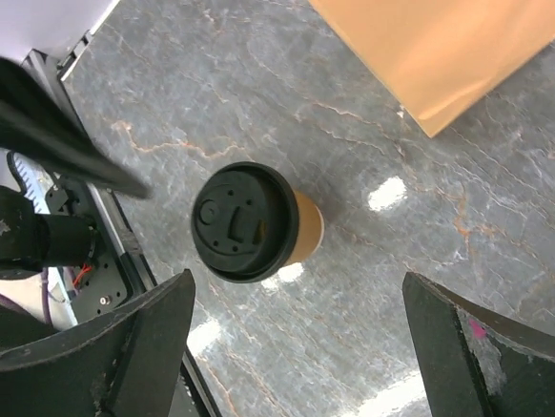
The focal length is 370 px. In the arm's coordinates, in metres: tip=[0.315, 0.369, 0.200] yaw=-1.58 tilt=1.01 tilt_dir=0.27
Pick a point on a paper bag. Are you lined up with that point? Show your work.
Paper bag: pixel (440, 52)
Where the gripper would land if lowered vertically: (386, 272)
Offset right in the image ≈ 0.054 m
Offset up in the image ≈ 0.119 m
Image right, in the arm's axes = (cos(yaw), sin(yaw)) = (cos(-1.58), sin(-1.58)) = (-0.009, -1.000)
Image up, in the arm's axes = (-sin(yaw), cos(yaw)) = (1.000, -0.009)
Move = offset right × image right + offset up × image up = 0.054 × (-0.009, -1.000) + 0.119 × (1.000, -0.009) = (0.119, -0.055) m
Goal = tip + move = (0.315, 0.369) + (0.119, -0.055) = (0.434, 0.314) m
Distance to move = √(0.119² + (-0.055)²) = 0.131 m
Lined up (within 0.02 m)? 0.131 ≥ 0.02, so no
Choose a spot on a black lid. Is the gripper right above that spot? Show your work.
Black lid: pixel (244, 219)
Where the gripper would land if lowered vertically: (386, 272)
Offset right in the image ≈ -0.078 m
Offset up in the image ≈ 0.038 m
Image right, in the arm's axes = (cos(yaw), sin(yaw)) = (cos(-1.58), sin(-1.58)) = (-0.009, -1.000)
Image up, in the arm's axes = (-sin(yaw), cos(yaw)) = (1.000, -0.009)
Move = offset right × image right + offset up × image up = -0.078 × (-0.009, -1.000) + 0.038 × (1.000, -0.009) = (0.039, 0.078) m
Goal = tip + move = (0.315, 0.369) + (0.039, 0.078) = (0.354, 0.447) m
Distance to move = √(0.039² + 0.078²) = 0.087 m
Lined up (within 0.02 m)? 0.087 ≥ 0.02, so no
